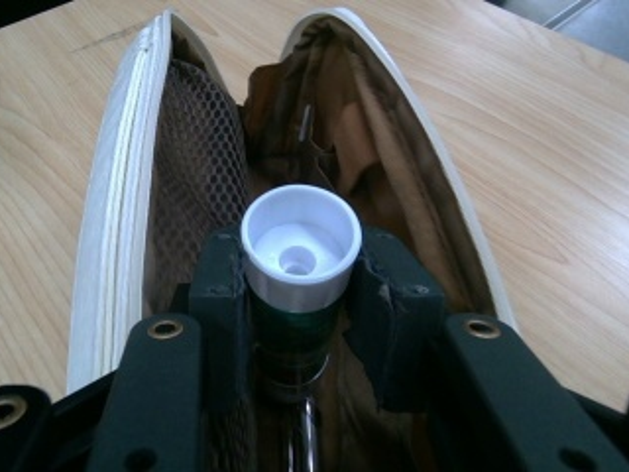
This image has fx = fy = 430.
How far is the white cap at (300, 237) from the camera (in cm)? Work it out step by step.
Actual span ≈ 2.7 cm
Edge pixels: (300, 185), (300, 311)
Span in pixels = 311 - 185 = 126 px
Distance = focal length * actual span / span in pixels = 430 * 2.7 / 126 = 9.2 cm
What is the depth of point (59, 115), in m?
0.28
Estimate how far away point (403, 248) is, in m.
0.09
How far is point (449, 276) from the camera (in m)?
0.10
